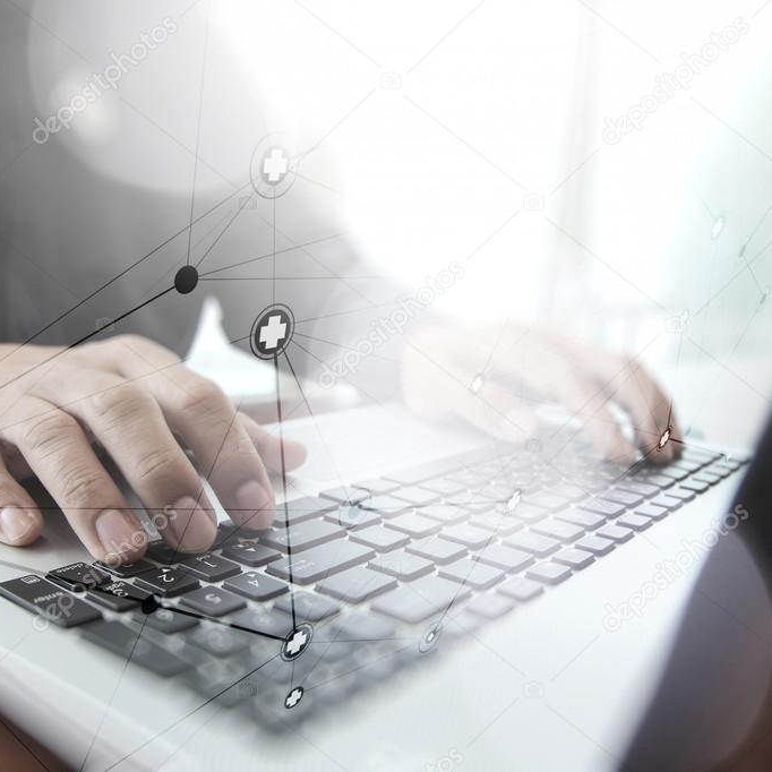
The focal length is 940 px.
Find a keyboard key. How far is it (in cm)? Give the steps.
Position in the image: (135, 648)
Endpoints: (86, 625), (189, 669)
Apparent span = sqrt((189 - 86)^2 + (669 - 625)^2) = 112 px
Physical span ≈ 3.6 cm
Distance from the camera = focal length * physical span / apparent span = 940 * 3.6 / 112 = 30.2 cm
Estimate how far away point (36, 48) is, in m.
0.340
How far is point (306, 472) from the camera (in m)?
0.430
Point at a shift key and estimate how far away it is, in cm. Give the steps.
Position in the image: (319, 562)
Endpoints: (267, 573), (372, 550)
Apparent span = sqrt((372 - 267)^2 + (573 - 550)^2) = 107 px
Physical span ≈ 4.2 cm
Distance from the camera = focal length * physical span / apparent span = 940 * 4.2 / 107 = 36.9 cm
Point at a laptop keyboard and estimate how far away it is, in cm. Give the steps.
Position in the image: (366, 573)
Endpoints: (42, 619), (743, 463)
Apparent span = sqrt((743 - 42)^2 + (619 - 463)^2) = 718 px
Physical span ≈ 28.1 cm
Distance from the camera = focal length * physical span / apparent span = 940 * 28.1 / 718 = 36.8 cm
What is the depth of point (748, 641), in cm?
46.1
